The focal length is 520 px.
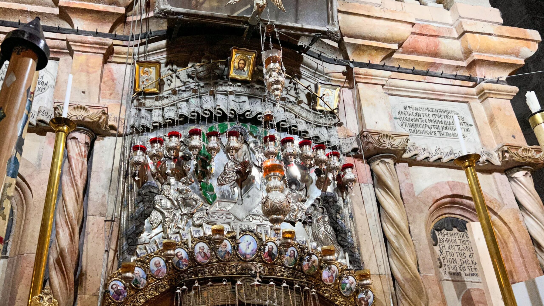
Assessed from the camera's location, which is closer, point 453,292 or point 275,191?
point 275,191

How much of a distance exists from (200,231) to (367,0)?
4.52m

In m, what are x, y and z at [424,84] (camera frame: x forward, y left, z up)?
(7.53, -2.21, 0.99)

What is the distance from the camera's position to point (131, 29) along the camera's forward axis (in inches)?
240

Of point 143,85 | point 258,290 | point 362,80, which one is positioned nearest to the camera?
point 258,290

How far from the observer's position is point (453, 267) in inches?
247

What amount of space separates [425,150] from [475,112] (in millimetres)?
1240

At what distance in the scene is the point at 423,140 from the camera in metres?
7.08

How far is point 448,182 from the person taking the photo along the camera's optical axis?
6711 mm

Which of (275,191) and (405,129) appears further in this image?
(405,129)

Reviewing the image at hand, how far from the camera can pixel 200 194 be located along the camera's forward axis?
5570 millimetres

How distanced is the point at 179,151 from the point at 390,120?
3089mm

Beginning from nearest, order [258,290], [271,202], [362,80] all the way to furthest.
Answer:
[271,202], [258,290], [362,80]

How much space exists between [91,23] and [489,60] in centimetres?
562

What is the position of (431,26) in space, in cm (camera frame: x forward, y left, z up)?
(797, -245, 194)

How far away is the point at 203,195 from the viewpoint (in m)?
5.55

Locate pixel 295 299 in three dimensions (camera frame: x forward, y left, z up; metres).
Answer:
(5.02, -0.23, -1.42)

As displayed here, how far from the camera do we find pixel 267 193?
405 centimetres

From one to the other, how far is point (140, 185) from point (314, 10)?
119 inches

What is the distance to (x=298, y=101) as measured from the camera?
6500mm

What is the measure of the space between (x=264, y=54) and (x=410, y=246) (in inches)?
106

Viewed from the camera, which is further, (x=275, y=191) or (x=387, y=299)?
(x=387, y=299)

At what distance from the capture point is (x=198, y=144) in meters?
5.26
